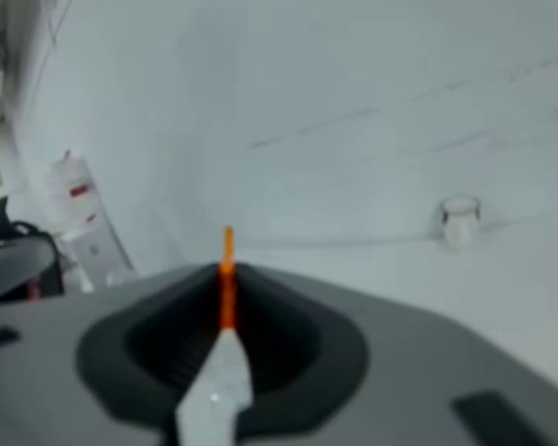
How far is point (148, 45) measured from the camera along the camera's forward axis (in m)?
0.53

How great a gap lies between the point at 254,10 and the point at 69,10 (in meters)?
1.20

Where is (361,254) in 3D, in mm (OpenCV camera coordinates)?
(194, 78, 577)

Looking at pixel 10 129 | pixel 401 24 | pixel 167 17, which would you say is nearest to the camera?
pixel 401 24

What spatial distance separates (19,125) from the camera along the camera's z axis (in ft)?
6.22

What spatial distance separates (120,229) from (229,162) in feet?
3.37

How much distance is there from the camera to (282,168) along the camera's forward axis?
1.929ft

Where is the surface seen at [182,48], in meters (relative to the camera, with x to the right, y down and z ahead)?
(-0.264, -0.489, 0.499)

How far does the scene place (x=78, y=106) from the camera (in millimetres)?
884

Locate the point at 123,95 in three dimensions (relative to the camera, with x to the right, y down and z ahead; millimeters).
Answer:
(-609, -477, 688)

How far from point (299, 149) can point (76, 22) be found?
128.3 cm

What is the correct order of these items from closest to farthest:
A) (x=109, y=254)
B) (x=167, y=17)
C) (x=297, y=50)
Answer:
(x=297, y=50) < (x=167, y=17) < (x=109, y=254)

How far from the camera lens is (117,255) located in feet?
4.39

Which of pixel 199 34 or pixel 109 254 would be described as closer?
pixel 199 34

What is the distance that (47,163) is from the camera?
1630mm

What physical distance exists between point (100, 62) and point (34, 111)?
5.663 ft

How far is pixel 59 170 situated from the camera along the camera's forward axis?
98.3 centimetres

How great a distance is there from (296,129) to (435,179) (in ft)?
1.06

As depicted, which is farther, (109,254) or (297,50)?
(109,254)

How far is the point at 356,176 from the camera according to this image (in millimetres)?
524

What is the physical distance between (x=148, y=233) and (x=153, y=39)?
90.3cm

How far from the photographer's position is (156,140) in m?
0.73

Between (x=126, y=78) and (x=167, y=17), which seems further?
(x=126, y=78)
